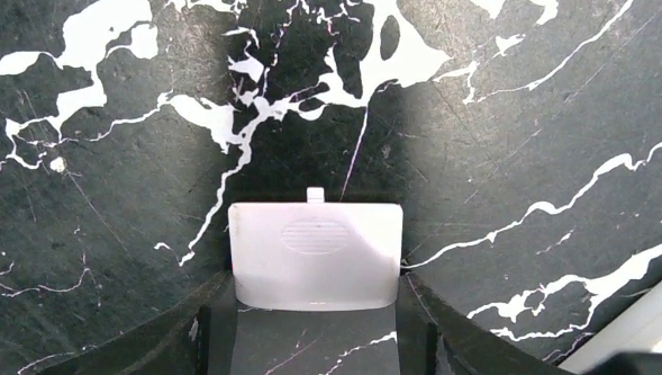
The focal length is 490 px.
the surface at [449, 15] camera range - 11.9 centimeters
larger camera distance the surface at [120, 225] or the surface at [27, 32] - the surface at [120, 225]
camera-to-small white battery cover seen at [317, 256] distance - 13.9 centimeters
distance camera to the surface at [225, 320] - 11.9 centimeters
